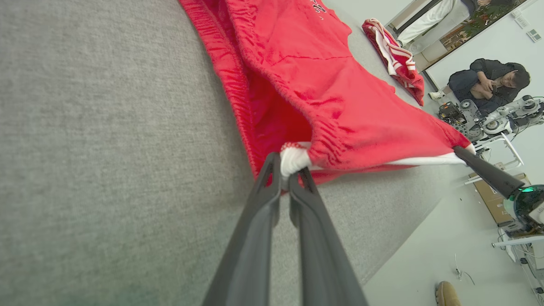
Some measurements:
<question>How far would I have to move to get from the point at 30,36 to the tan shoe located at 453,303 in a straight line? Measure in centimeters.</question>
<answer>About 149.1 cm</answer>
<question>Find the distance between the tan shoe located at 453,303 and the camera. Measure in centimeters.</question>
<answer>About 98.4 cm</answer>
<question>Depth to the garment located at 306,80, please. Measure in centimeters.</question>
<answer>About 17.8 cm</answer>
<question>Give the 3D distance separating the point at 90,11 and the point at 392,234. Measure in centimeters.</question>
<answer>About 29.5 cm</answer>
